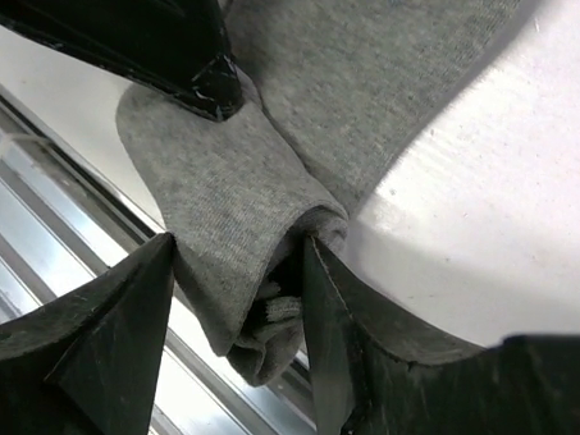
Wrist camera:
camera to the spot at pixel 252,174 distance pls It's 14.4 cm away.
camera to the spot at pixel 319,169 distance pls The depth is 16.0 cm.
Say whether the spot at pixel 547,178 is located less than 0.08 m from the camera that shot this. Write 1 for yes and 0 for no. 0
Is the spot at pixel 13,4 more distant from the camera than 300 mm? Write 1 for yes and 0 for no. 0
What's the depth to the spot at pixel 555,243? That's 14.2 cm.
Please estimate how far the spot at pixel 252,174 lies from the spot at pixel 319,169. Around 2.6 cm.
